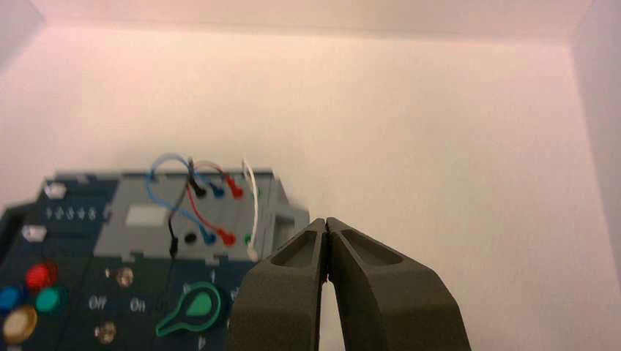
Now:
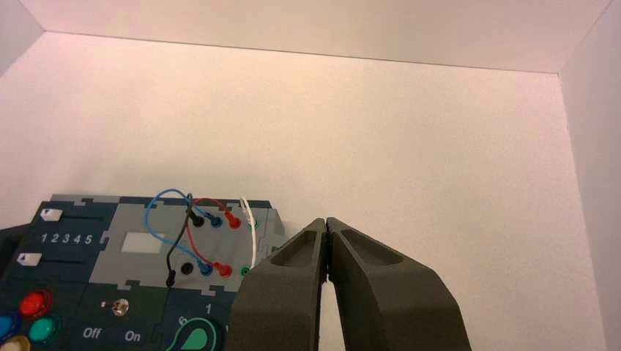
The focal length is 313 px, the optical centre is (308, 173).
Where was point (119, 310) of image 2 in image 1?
[123, 281]
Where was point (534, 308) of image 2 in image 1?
[547, 275]
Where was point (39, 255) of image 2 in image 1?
[44, 230]
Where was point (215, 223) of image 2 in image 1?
[218, 193]
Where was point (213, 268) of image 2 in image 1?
[217, 237]
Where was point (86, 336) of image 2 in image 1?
[91, 306]
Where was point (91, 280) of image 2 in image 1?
[96, 252]
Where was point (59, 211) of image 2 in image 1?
[64, 189]
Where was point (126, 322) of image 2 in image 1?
[131, 291]
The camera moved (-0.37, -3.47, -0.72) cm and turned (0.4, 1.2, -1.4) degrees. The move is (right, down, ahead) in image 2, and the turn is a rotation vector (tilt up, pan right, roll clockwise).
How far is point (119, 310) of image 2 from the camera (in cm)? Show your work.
Same point in image 1: (123, 281)
Lens distortion: small
With the camera's turn undone = (123, 281) rotated by (-0.4, -1.2, 1.4) degrees = (111, 280)
Parallax in y = 280 - 310 = -30 px
Pixels from centre = 280 - 173 = 107 px
Depth = (focal length * move down - pixels from centre * move ahead) / parallax = (313 * (-3.47) - 107 * (-0.72)) / (-30) = (-1086.11 - (-77.04)) / (-30) = -1009.07 / (-30) = 33.6 cm
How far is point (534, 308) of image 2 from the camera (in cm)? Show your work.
Same point in image 1: (547, 275)
Lens distortion: small
With the camera's turn undone = (547, 275) rotated by (-0.4, -1.2, 1.4) degrees = (535, 281)
Parallax in y = 281 - 308 = -27 px
Pixels from centre = 281 - 173 = 108 px
Depth = (focal length * move down - pixels from centre * move ahead) / parallax = (313 * (-3.47) - 108 * (-0.72)) / (-27) = (-1086.11 - (-77.76)) / (-27) = -1008.35 / (-27) = 37.3 cm
